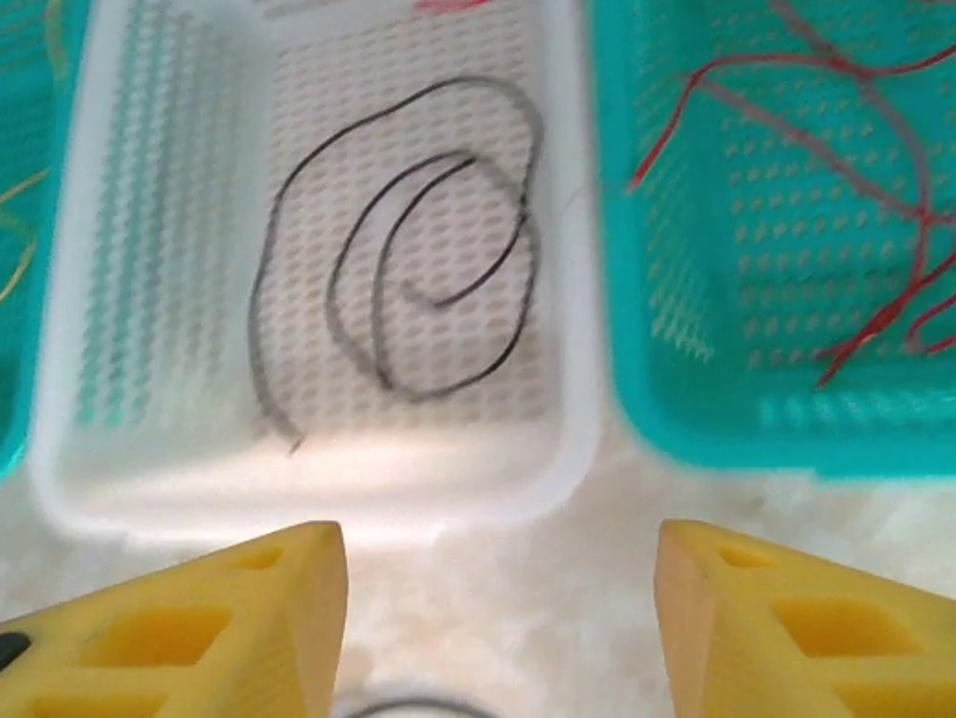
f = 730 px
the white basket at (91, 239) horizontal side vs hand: Left
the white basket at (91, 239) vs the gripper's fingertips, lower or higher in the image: Higher
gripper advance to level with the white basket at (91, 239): 27 centimeters
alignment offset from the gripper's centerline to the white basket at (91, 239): 21 centimeters to the left and 7 centimeters down
